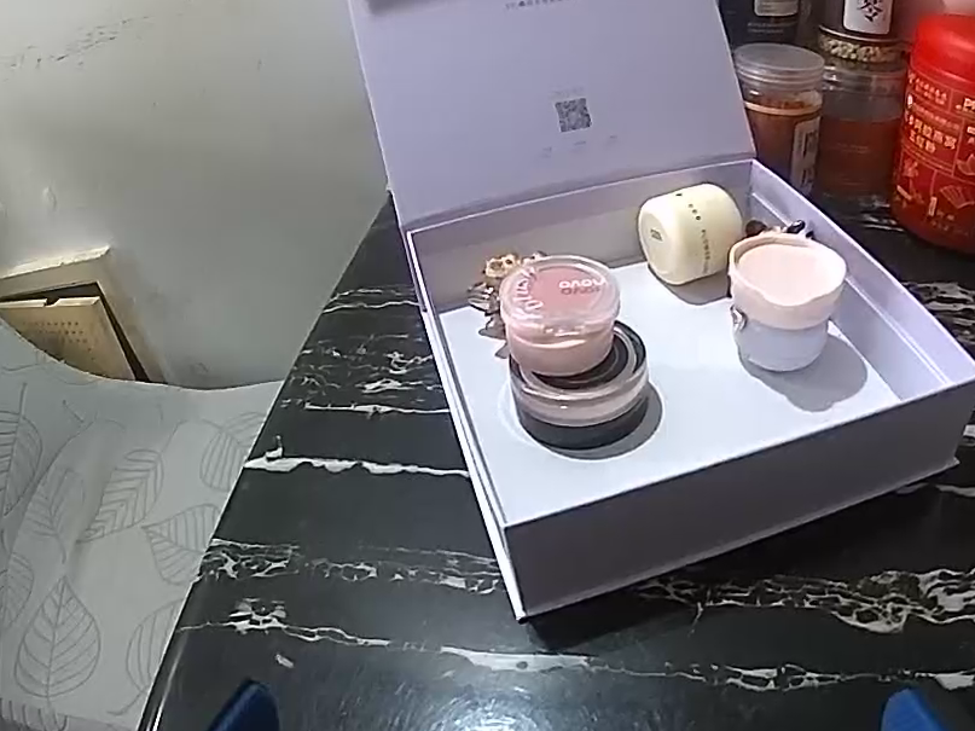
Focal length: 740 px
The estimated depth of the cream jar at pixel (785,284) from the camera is 340 mm.
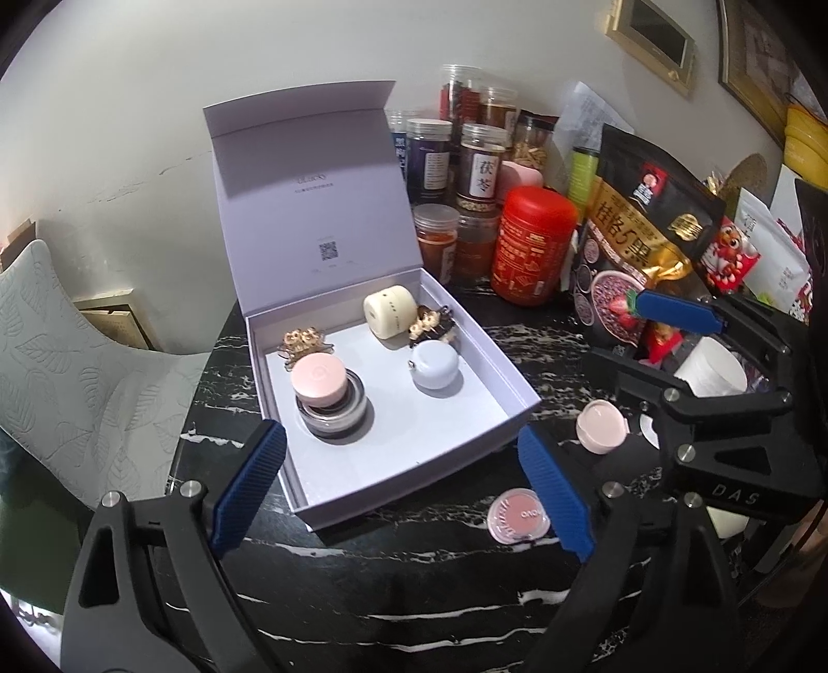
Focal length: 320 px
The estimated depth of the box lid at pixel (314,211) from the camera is 331 mm.
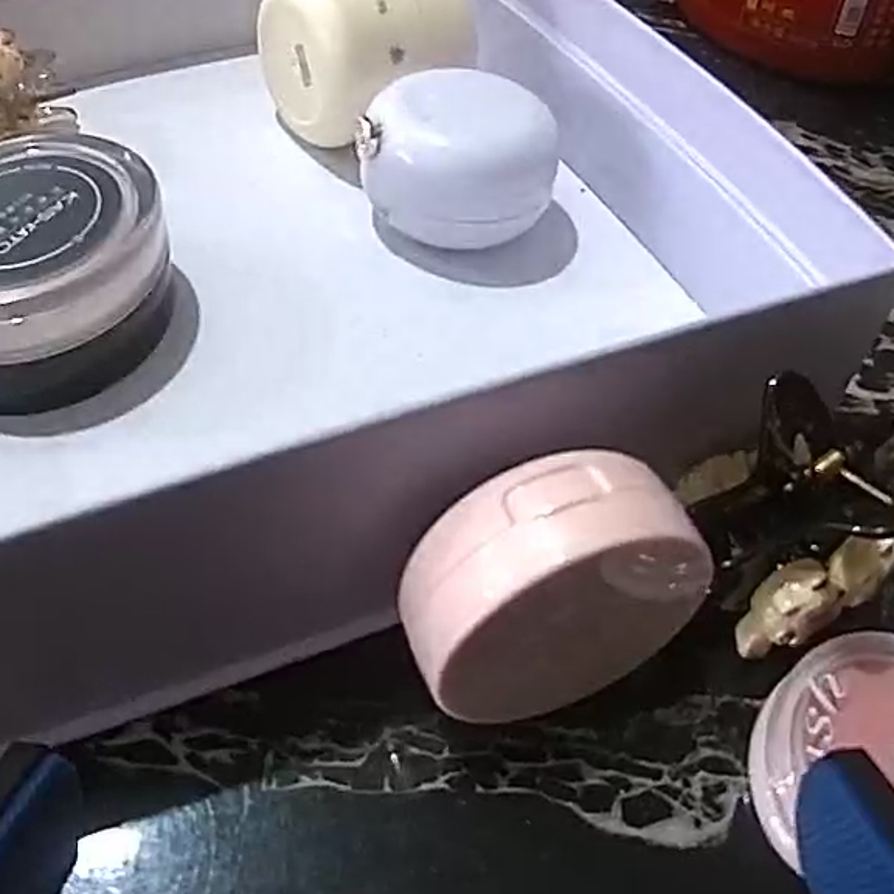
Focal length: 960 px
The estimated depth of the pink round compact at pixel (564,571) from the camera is 133 mm.
